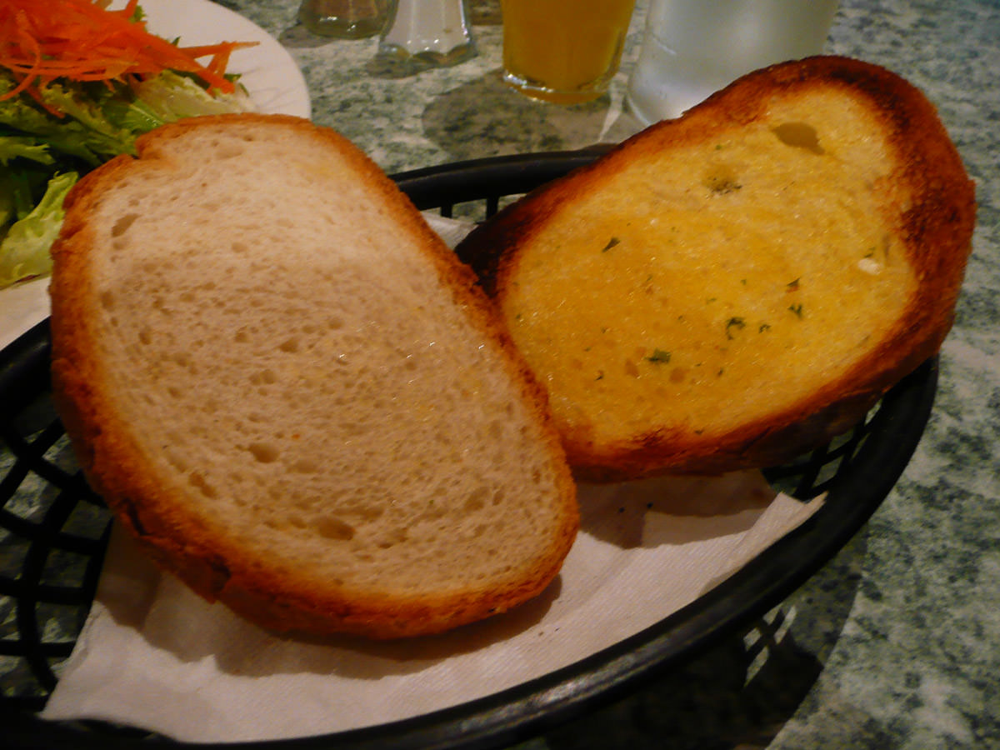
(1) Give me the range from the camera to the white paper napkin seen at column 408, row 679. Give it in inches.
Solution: 9.1 inches
